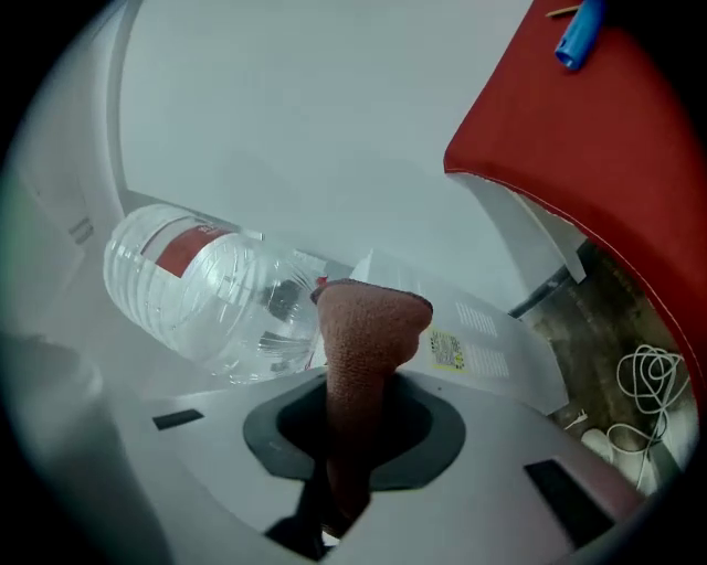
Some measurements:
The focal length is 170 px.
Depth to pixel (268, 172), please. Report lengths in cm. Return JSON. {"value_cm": 37.3}
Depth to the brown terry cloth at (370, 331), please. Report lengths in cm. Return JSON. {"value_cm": 8.0}
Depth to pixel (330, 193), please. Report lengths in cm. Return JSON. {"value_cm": 40.2}
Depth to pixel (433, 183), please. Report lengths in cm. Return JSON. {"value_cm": 34.5}
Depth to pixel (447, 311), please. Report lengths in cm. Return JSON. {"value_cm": 28.0}
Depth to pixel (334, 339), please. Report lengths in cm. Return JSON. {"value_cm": 8.1}
